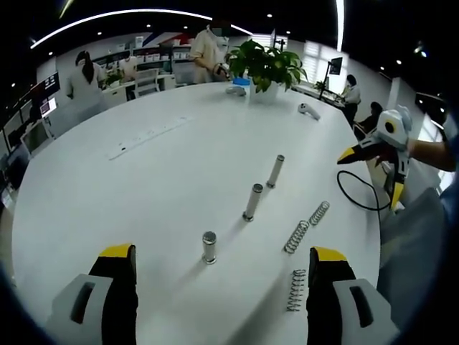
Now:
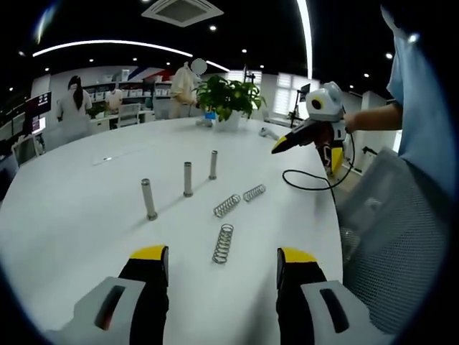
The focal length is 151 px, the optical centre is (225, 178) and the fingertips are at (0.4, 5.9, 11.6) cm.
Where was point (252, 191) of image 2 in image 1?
[317, 212]
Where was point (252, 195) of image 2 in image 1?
[318, 216]
